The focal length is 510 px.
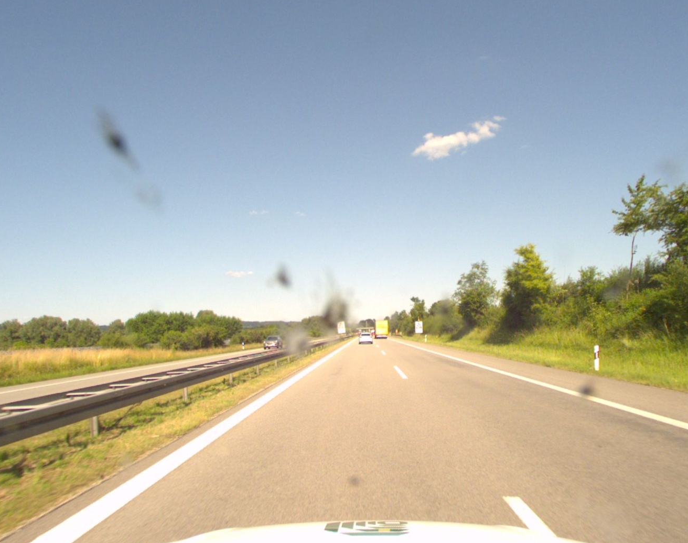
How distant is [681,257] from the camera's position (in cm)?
2385

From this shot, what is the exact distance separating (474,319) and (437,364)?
40719 millimetres

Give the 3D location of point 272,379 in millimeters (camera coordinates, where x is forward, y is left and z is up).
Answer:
(16038, 2245, -3464)

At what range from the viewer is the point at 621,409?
8.88 meters

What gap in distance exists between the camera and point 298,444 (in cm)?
674

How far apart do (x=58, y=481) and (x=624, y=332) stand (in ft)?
78.3

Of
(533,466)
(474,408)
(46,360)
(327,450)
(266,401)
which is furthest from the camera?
(46,360)

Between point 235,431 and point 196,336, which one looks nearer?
point 235,431

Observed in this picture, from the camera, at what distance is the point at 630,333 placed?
71.2 ft

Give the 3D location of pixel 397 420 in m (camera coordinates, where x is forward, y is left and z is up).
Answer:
(8.48, -0.93, -2.53)

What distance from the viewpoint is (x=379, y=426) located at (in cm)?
792

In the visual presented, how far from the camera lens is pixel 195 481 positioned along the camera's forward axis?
516 centimetres

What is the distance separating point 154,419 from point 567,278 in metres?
37.6

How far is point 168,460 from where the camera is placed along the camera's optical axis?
19.7ft

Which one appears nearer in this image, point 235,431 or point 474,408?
point 235,431

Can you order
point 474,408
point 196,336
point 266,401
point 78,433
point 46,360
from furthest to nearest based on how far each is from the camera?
point 196,336
point 46,360
point 266,401
point 474,408
point 78,433

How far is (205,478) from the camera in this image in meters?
5.21

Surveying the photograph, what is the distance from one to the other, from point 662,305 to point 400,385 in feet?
43.6

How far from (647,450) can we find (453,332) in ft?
205

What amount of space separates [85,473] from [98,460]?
2.29 feet

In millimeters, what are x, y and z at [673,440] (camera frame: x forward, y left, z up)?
(6361, -4337, -2197)

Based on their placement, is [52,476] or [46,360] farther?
[46,360]

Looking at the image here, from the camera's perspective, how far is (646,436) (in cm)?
663
